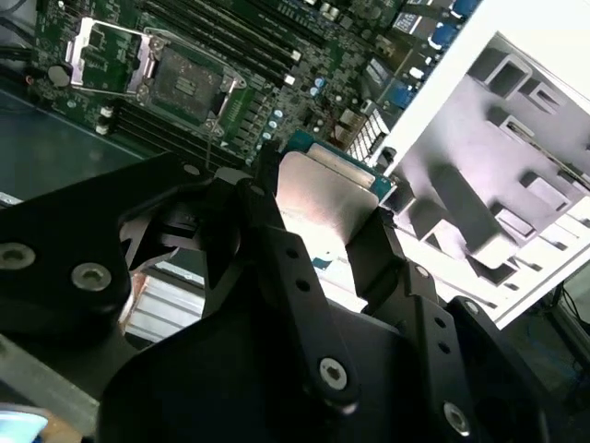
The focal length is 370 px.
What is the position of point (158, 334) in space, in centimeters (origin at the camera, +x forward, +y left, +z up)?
(56.8, 21.1, -17.9)

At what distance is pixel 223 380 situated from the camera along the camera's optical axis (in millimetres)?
60

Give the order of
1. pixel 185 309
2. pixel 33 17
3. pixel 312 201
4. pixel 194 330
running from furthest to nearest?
pixel 185 309
pixel 33 17
pixel 312 201
pixel 194 330

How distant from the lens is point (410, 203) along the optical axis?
15.15 inches

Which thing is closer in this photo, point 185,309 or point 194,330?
point 194,330

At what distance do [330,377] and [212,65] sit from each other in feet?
1.119

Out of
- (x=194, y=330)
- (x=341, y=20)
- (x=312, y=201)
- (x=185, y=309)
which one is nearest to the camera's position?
(x=194, y=330)

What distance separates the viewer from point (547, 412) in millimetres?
80

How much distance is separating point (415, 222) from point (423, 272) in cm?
33.1

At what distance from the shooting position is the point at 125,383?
0.054 m

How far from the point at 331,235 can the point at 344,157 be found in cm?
3.4

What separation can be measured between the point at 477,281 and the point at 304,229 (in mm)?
432

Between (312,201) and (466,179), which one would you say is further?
(466,179)

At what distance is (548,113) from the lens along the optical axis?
36.8 centimetres

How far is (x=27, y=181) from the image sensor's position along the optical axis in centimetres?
28.9

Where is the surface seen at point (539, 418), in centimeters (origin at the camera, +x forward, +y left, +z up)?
(7.9, -5.4, -4.3)

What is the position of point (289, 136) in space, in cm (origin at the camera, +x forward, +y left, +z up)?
(37.8, 0.5, 8.6)

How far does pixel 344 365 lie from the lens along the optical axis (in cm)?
6.4

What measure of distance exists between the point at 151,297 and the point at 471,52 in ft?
1.622

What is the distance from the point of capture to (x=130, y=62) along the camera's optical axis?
0.347 m

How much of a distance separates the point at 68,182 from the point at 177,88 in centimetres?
13.3

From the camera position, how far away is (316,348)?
0.209 ft

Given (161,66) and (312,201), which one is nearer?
(312,201)
